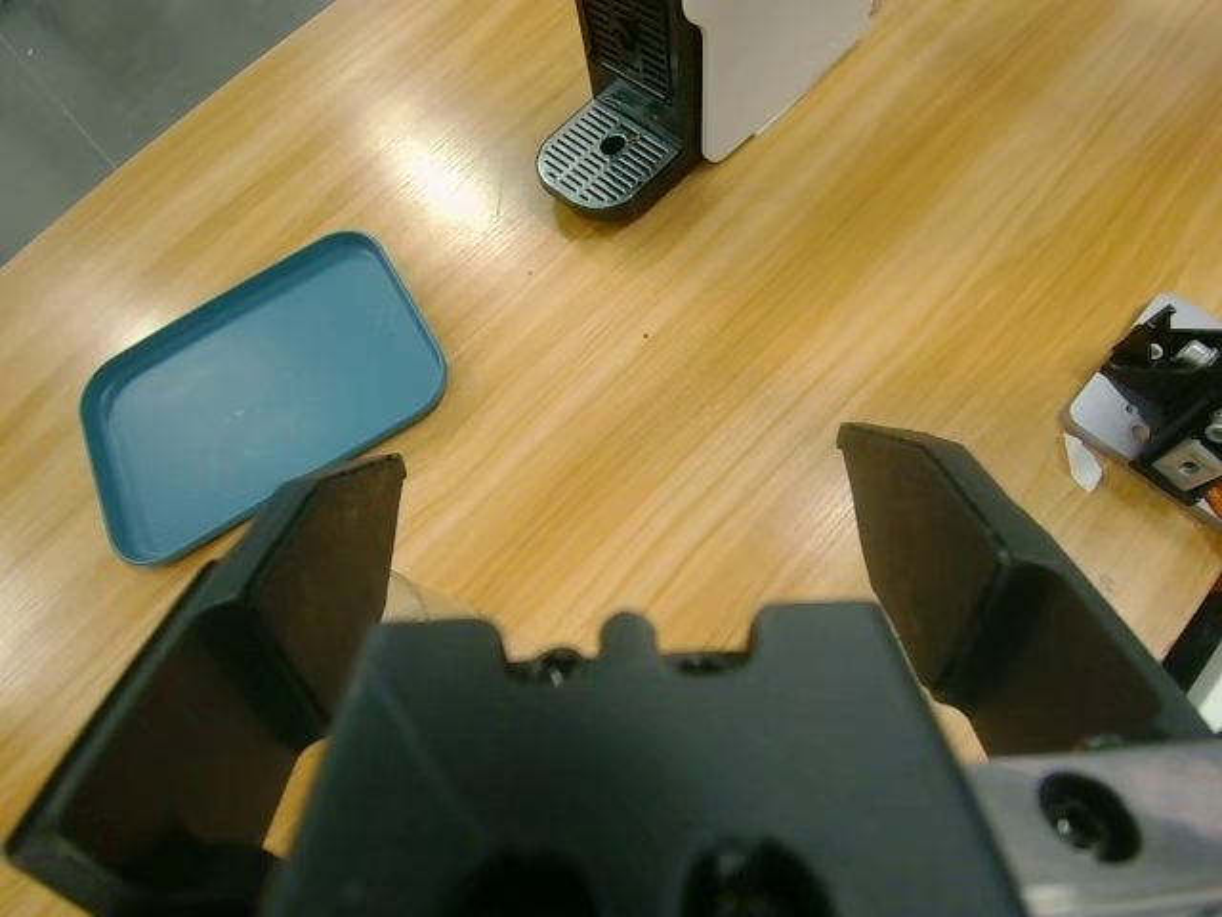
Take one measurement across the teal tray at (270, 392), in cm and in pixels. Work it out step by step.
Real span ≈ 24.5 cm
Edges: (96, 486), (413, 303)
Apparent span = √((413 − 96)² + (486 − 303)²) = 366 px
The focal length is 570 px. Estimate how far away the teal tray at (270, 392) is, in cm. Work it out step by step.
Distance = focal length × real span ÷ apparent span = 570 × 24.5 ÷ 366 = 38.2 cm
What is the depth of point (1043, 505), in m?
0.307
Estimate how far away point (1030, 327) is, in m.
0.339
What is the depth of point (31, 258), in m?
0.457
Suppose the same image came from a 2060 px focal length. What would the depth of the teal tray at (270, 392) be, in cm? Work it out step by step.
Distance = focal length × real span ÷ apparent span = 2060 × 24.5 ÷ 366 = 137.9 cm
